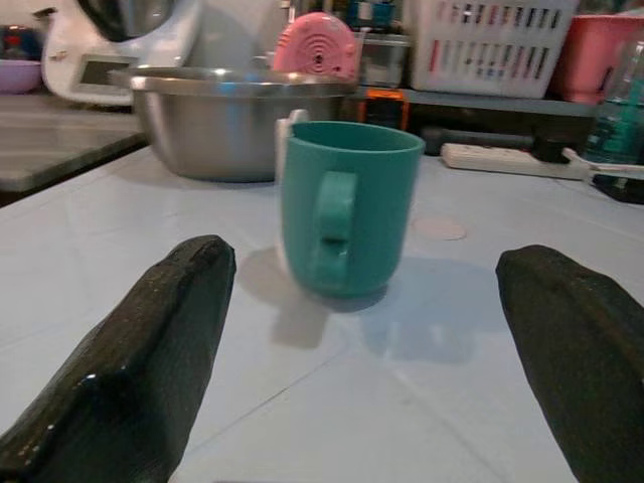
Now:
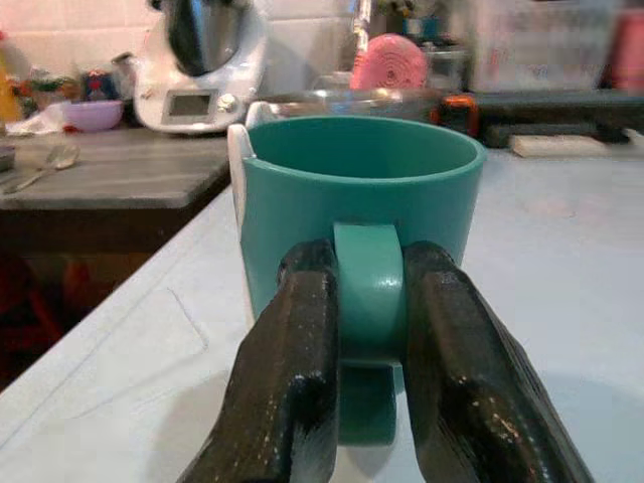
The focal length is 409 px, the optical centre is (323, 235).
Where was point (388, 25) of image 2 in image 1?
[336, 5]
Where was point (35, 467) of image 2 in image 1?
out of view
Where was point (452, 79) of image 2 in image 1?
[390, 72]
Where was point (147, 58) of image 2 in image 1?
[63, 15]
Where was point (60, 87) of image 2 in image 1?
out of view
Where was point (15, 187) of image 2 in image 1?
out of view
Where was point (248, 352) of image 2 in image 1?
on the gripper
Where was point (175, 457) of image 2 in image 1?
out of view
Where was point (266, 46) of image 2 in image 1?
[196, 15]
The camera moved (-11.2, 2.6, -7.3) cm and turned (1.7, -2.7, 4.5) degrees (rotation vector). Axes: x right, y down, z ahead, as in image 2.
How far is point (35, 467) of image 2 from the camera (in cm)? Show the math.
Match in image 1: out of view, so can't triangulate
Depth by eye ≈ 15.5 cm
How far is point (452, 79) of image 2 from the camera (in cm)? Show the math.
Match in image 1: (390, 72)
Lens distortion: small
Without the rotation = (390, 72) rotated by (-1.7, 2.7, -4.5) degrees = (397, 79)
Parallax in x = 397 - 452 = -55 px
Pixels from centre = 397 - 323 = 74 px
Depth = (focal length × move right - pixels from centre × move ahead) / parallax = (409 × (-11.2) - 74 × (-7.3)) / (-55) = (-4580.8 - (-540.2)) / (-55) = -4040.6 / (-55) = 73.5 cm
